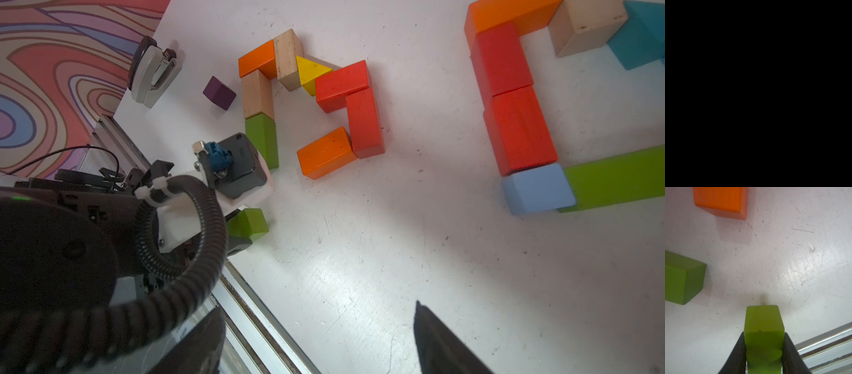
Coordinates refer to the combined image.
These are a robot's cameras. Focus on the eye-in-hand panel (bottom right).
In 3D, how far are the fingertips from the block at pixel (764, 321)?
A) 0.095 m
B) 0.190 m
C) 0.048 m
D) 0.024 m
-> D
